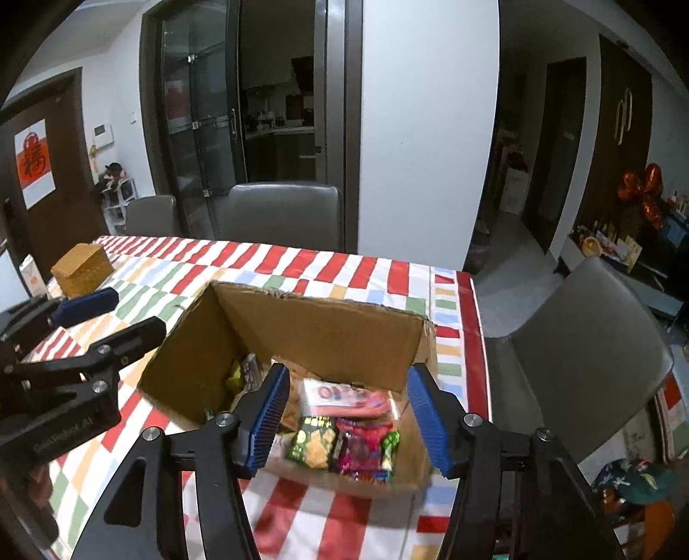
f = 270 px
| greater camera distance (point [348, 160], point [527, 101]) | point [527, 101] |
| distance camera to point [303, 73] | 2465 mm |
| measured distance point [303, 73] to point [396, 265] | 3442 mm |
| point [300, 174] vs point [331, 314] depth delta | 2955 mm |
